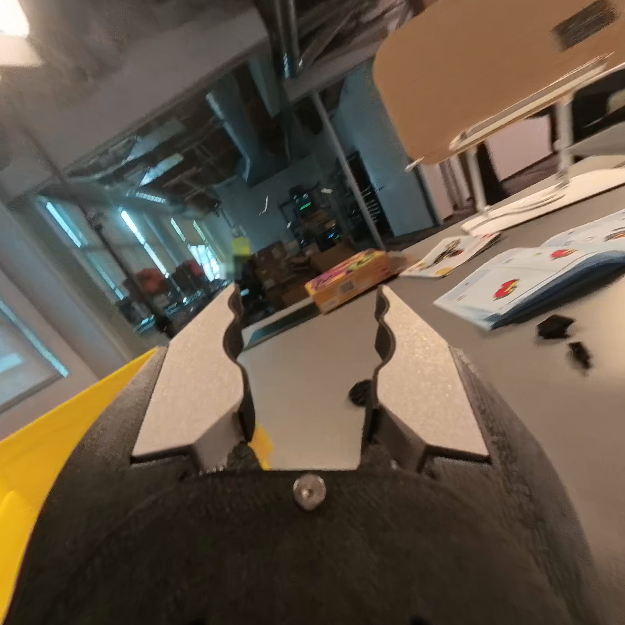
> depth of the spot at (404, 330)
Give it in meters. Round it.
0.10
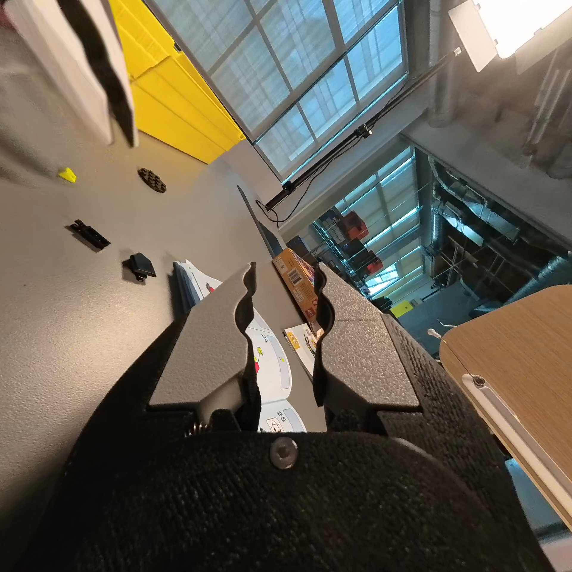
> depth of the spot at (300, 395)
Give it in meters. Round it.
0.27
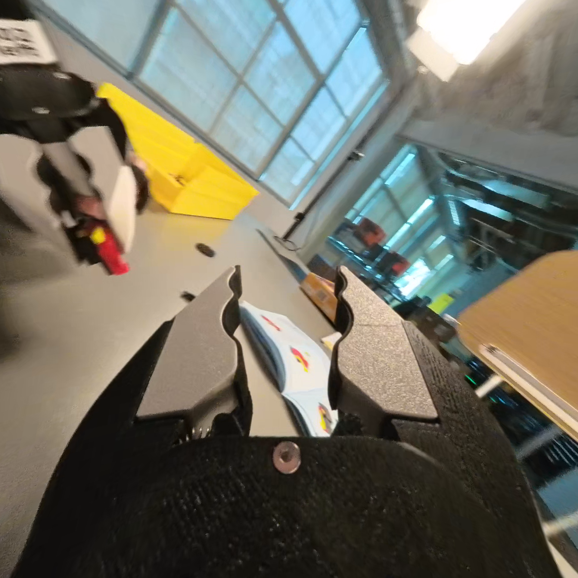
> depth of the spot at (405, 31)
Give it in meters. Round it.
2.27
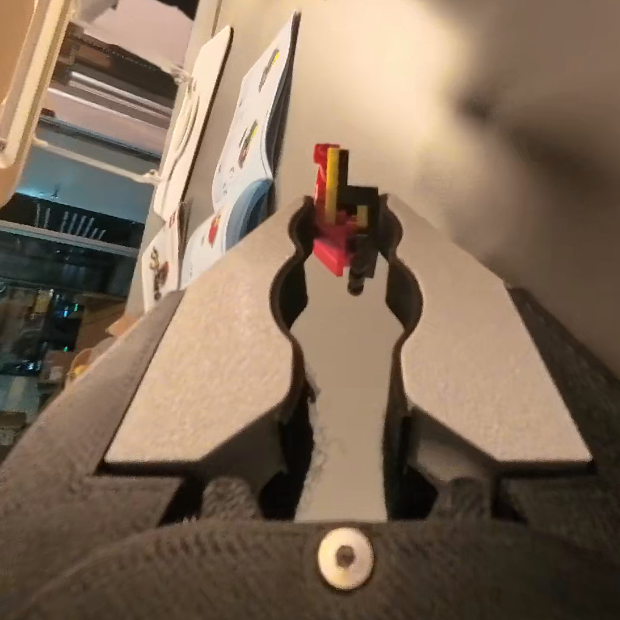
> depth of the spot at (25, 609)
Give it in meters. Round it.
0.06
